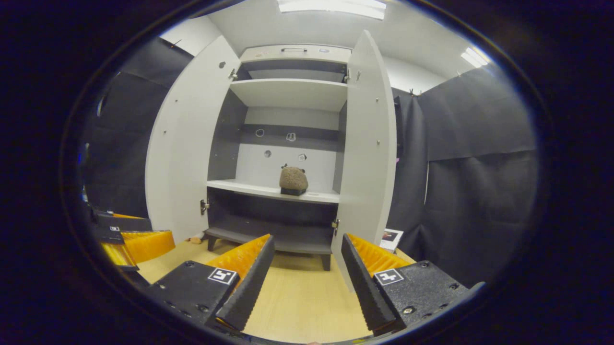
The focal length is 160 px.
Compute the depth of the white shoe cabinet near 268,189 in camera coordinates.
Its depth is about 48.5 cm.
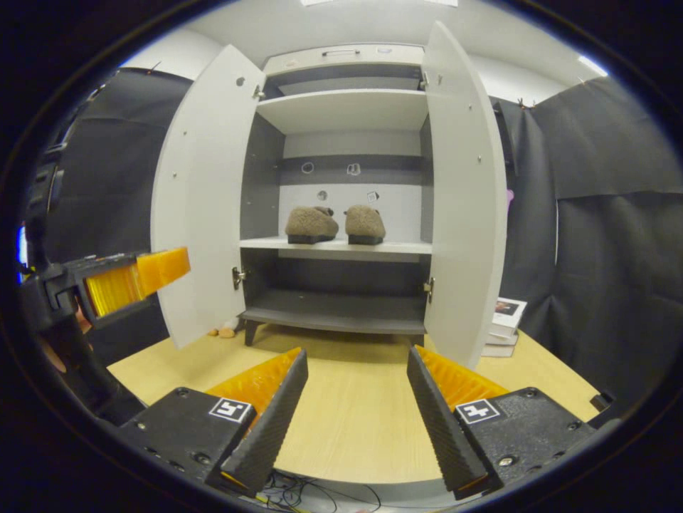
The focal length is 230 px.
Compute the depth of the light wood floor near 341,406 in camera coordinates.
Its depth is about 33.6 cm.
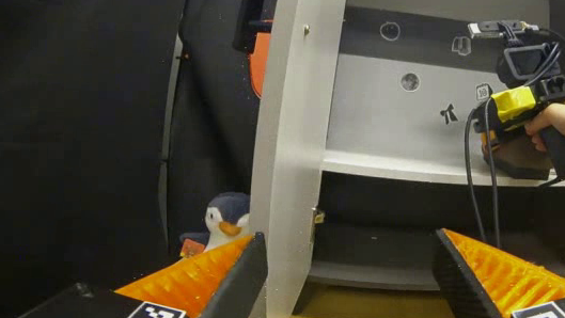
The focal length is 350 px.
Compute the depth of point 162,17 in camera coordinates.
Its depth is about 85.2 cm.
